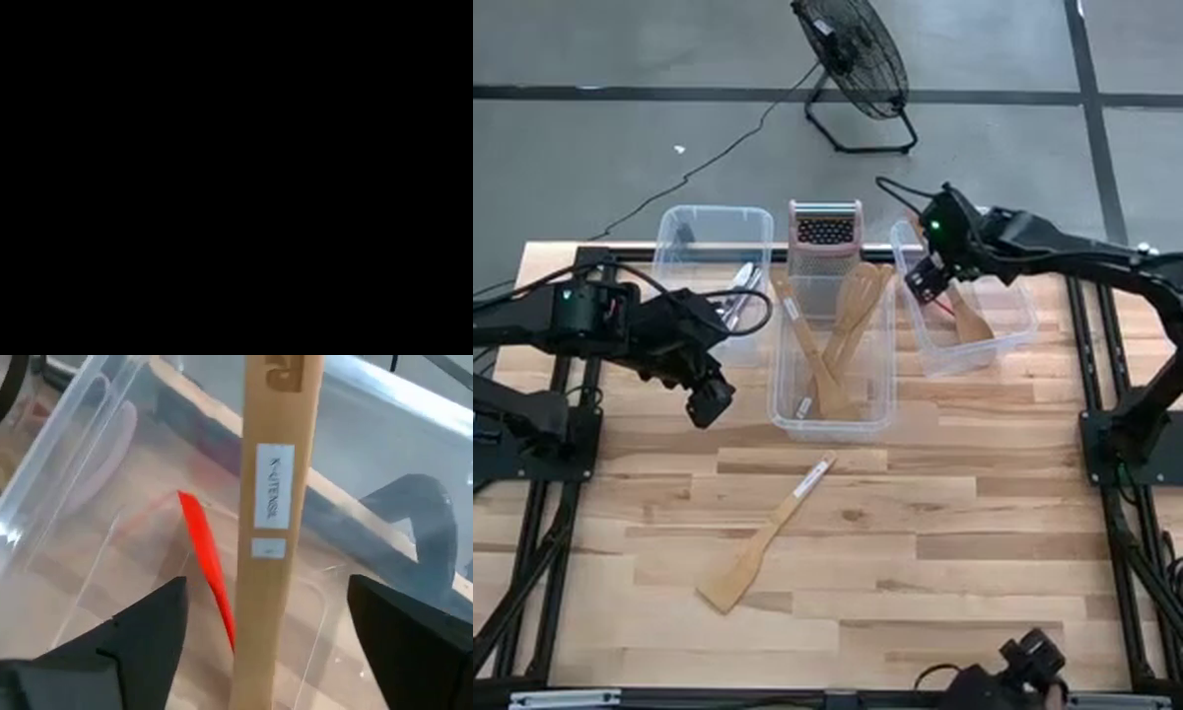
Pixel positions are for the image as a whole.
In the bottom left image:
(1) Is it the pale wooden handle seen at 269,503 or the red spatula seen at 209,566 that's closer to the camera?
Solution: Looks like the pale wooden handle.
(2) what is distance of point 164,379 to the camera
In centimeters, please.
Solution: 24.5 centimetres from the camera.
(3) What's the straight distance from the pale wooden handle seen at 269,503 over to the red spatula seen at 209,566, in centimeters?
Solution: Best guess: 12.1 centimetres.
